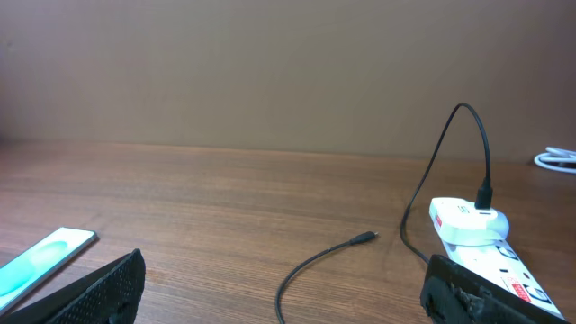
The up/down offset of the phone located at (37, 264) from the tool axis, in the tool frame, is 19.1 cm down.
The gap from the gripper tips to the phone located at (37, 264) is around 41.0 cm.
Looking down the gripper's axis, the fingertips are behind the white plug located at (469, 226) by 18.4 cm.
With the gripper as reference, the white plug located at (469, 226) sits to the right.
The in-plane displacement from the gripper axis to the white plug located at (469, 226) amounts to 19.7 cm right and 12.2 cm down.
